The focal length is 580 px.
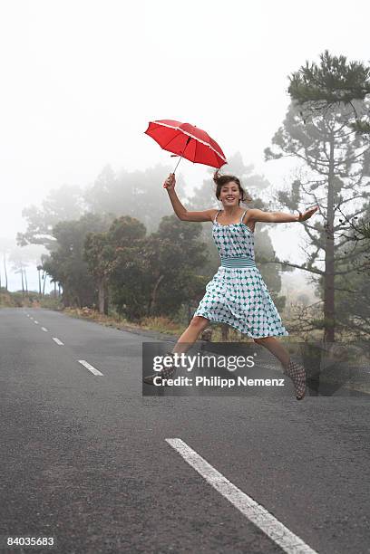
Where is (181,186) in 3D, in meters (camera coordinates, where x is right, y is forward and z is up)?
(-0.42, 75.94, 11.92)

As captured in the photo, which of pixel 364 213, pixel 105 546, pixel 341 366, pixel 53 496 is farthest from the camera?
pixel 364 213

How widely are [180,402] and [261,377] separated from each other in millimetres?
2644

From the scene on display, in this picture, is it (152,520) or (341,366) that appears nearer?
(152,520)

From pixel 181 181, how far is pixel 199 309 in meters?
72.4

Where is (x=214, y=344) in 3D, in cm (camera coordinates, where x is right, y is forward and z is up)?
(73, 1441, -168)

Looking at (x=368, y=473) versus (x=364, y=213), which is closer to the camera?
(x=368, y=473)

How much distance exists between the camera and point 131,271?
27.1 m

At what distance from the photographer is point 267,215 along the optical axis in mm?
4852

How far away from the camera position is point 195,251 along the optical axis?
2767cm

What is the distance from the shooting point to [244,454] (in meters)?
4.51

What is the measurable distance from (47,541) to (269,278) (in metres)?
39.2

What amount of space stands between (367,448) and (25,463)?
274 cm

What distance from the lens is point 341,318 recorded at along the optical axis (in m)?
21.8

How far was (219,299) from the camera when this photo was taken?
4980 millimetres

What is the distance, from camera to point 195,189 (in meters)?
68.1

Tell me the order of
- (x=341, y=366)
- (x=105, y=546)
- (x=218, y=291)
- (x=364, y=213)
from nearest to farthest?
(x=105, y=546) < (x=218, y=291) < (x=341, y=366) < (x=364, y=213)

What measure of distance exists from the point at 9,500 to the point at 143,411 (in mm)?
2858

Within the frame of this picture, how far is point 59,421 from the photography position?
18.6ft

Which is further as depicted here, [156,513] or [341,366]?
[341,366]

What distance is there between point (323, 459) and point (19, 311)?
1648 inches

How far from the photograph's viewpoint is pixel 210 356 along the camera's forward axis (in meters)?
12.3

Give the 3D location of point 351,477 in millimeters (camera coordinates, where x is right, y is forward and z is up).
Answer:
(1144, 3994, -1381)
